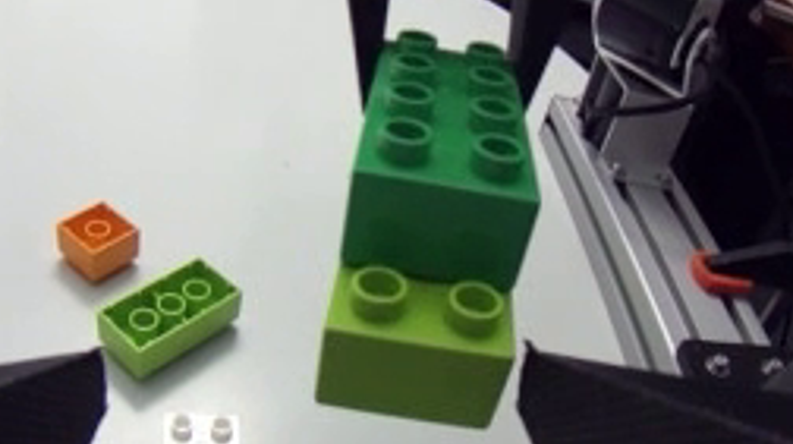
Horizontally in the camera view, the space between the small orange brick at pixel x=99, y=237 and the small lime green brick at pixel x=420, y=335 lies on which side of the small orange brick at pixel x=99, y=237, right or left?
=> right
If you average the pixel positions of the small orange brick at pixel x=99, y=237 and the small lime green brick at pixel x=420, y=335, is the result to the left or right of the small orange brick at pixel x=99, y=237?
=> right
A rope from the camera is just long enough to reach the small lime green brick at pixel x=420, y=335. Would it reach the small orange brick at pixel x=99, y=237 too?
=> no
If a lamp at the camera lit two equally pale objects, which would get more light, the small lime green brick at pixel x=420, y=335 or the small orange brick at pixel x=99, y=237?
=> the small lime green brick
